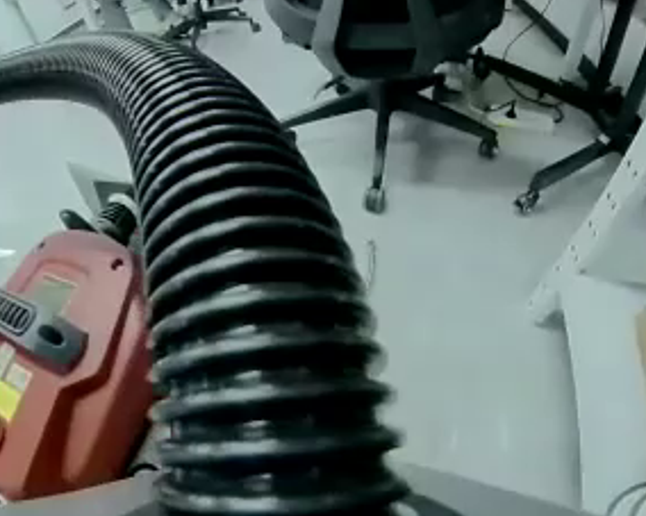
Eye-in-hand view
### Tell me the distance from the viewpoint to the cleaner seen at 46,358. I need it in cm. Roughly is fine. Spell it out.
Twenty centimetres.

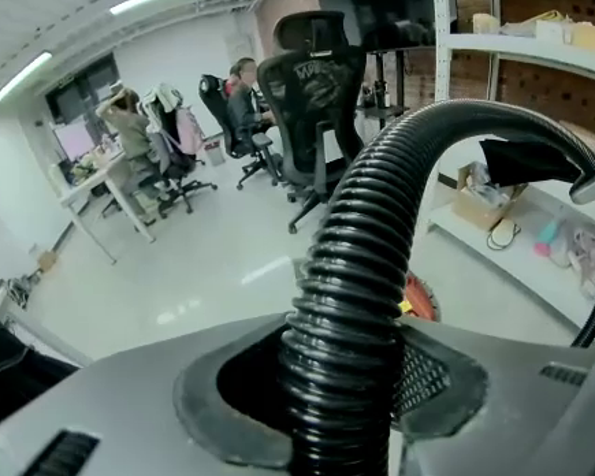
### Tell me the distance from the viewpoint to the point at 233,268. I need it in cm. Roughly is fine. Spell it out.
One hundred thirty-four centimetres.

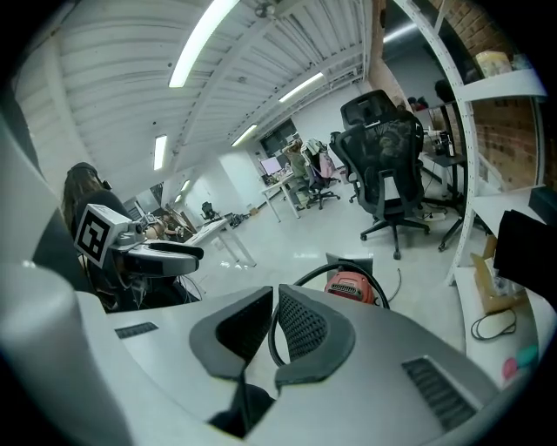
### Tell me the distance from the viewpoint to the point at 303,177. I need it in cm. Roughly is fine. Spell it out.
Two hundred thirty centimetres.

